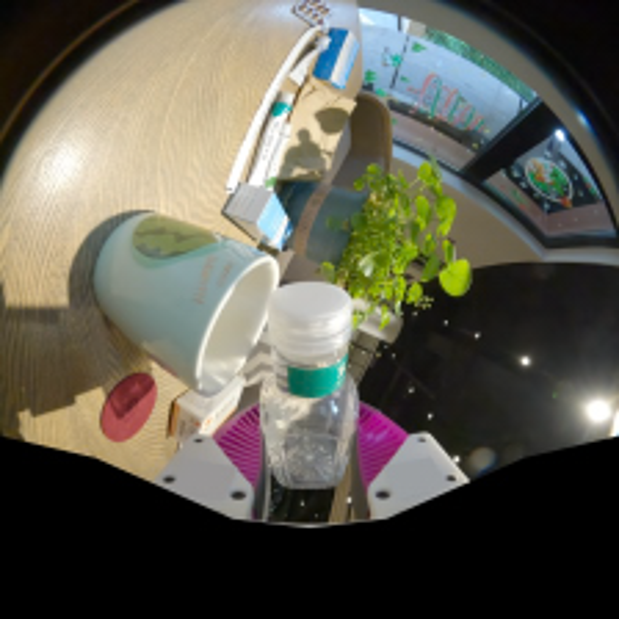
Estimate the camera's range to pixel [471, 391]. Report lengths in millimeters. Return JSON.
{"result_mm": 2482}
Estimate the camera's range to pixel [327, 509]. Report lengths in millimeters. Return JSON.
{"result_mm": 4174}
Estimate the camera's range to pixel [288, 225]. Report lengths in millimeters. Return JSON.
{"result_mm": 298}
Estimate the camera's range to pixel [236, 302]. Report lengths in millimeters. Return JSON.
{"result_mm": 162}
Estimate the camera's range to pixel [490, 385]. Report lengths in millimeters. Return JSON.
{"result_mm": 2166}
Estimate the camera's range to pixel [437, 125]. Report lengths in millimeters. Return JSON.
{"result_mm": 912}
